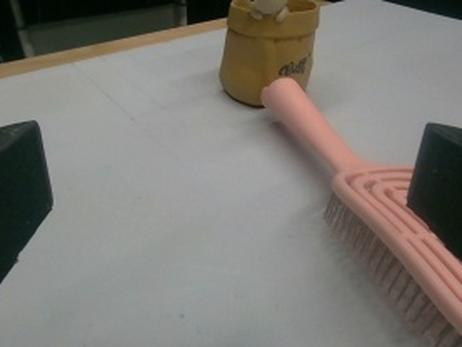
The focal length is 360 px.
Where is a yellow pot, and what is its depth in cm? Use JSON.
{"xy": [271, 50], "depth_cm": 28.7}
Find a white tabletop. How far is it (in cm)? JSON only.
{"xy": [150, 191], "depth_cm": 22.8}
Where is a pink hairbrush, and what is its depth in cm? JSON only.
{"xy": [377, 199], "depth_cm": 17.8}
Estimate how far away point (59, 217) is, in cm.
20.9
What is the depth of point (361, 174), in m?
0.198
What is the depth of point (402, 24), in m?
0.524
